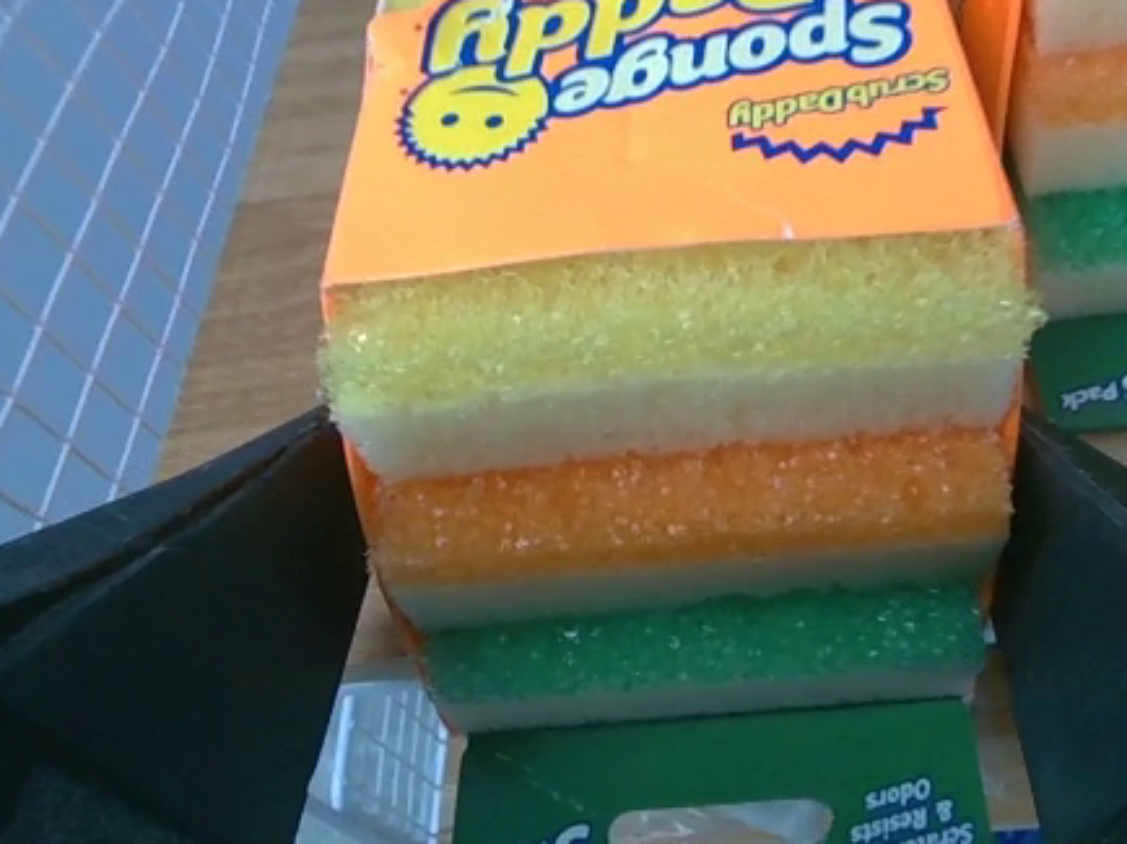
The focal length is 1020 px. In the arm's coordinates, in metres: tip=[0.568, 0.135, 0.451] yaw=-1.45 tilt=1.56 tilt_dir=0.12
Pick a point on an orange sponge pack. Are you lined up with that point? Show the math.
Orange sponge pack: pixel (676, 167)
Spot straight below the gripper: (672, 414)
Gap right in the picture ~ 0.008 m
Gap up in the picture ~ -0.001 m
Picture right, in the arm's axes = (cos(yaw), sin(yaw)) = (cos(-1.45), sin(-1.45)) = (0.121, -0.993)
Picture up, in the arm's axes = (-sin(yaw), cos(yaw)) = (0.993, 0.121)
Move = gap right * picture right + gap up * picture up = 0.008 * (0.121, -0.993) + (-0.001) * (0.993, 0.121) = (0.000, -0.008) m
New position = tip + move = (0.568, 0.135) + (0.000, -0.008) = (0.568, 0.127) m
Distance to move = sqrt(0.000**2 + (-0.008)**2) = 0.008 m
Lined up (within 0.02 m)? 0.008 < 0.02, so yes
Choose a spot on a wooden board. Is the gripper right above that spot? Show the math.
Wooden board: pixel (286, 190)
Spot straight below the gripper: (672, 414)
Gap right in the picture ~ -0.080 m
Gap up in the picture ~ 0.062 m
Picture right, in the arm's axes = (cos(yaw), sin(yaw)) = (cos(-1.45), sin(-1.45)) = (0.121, -0.993)
Picture up, in the arm's axes = (-sin(yaw), cos(yaw)) = (0.993, 0.121)
Move = gap right * picture right + gap up * picture up = -0.080 * (0.121, -0.993) + 0.062 * (0.993, 0.121) = (0.052, 0.087) m
New position = tip + move = (0.568, 0.135) + (0.052, 0.087) = (0.620, 0.222) m
Distance to move = sqrt(0.052**2 + 0.087**2) = 0.101 m
Lined up (within 0.02 m)? 0.101 >= 0.02, so no
